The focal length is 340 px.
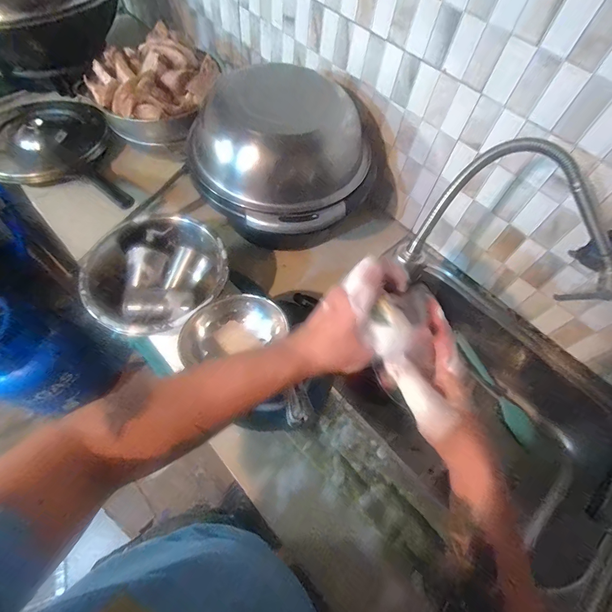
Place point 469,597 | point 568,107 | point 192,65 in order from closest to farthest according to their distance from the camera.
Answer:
point 469,597 < point 568,107 < point 192,65

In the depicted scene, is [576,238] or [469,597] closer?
[469,597]

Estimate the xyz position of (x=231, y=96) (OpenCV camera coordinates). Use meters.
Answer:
(-0.123, -0.349, 0.568)

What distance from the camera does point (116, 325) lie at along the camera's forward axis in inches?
21.28

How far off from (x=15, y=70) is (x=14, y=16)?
145mm

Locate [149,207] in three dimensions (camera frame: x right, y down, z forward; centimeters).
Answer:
(-34.7, -21.7, 75.4)

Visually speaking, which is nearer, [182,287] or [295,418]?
[295,418]

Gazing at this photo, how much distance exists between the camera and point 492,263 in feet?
2.165

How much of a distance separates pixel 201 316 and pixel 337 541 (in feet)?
1.256

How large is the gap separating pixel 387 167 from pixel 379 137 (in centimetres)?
6.1

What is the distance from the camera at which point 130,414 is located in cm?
30.1

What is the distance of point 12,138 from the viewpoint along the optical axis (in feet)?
2.685

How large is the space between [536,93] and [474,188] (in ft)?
0.519

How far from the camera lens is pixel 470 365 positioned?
2.489ft

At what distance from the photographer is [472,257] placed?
689mm

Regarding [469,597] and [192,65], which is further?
[192,65]

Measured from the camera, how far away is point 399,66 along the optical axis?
573 millimetres

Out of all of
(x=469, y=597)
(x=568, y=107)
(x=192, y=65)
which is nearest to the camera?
(x=469, y=597)

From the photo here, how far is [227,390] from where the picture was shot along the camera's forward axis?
1.105 ft

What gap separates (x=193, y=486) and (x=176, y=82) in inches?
49.64

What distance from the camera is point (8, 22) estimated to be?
2.341 ft

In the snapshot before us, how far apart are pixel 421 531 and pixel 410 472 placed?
8.3cm

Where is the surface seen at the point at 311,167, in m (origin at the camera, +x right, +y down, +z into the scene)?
(0.010, -0.241, 0.594)
